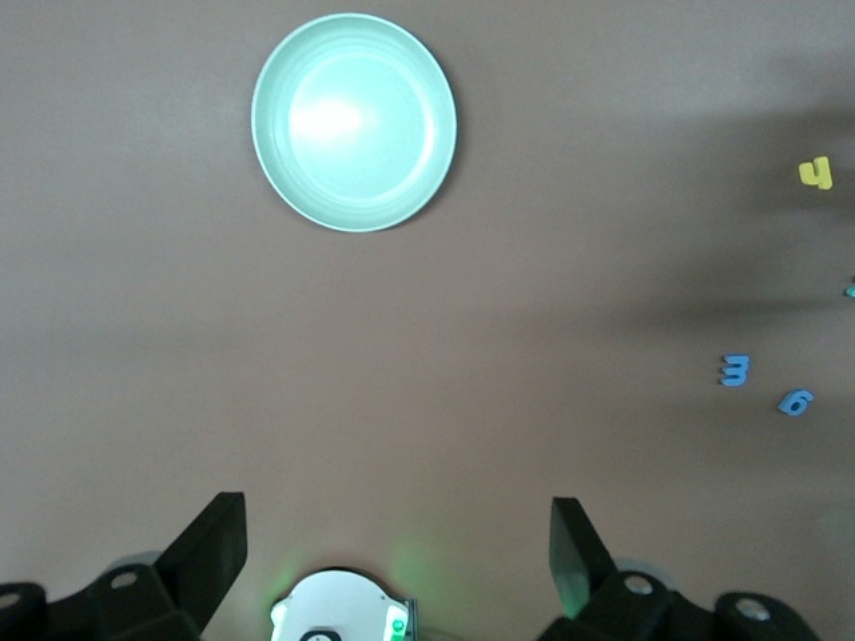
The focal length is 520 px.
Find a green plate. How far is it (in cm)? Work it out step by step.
Location: (356, 119)
Edges: (250, 123), (457, 123)
Span in pixels = 457 - 250 = 207 px
True span ≈ 20.2 cm
Distance from the camera = focal length · true span / span in pixels = 520 · 20.2 / 207 = 50.7 cm
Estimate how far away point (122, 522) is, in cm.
68.9
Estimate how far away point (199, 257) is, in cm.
57.2
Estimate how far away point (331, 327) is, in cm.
59.3
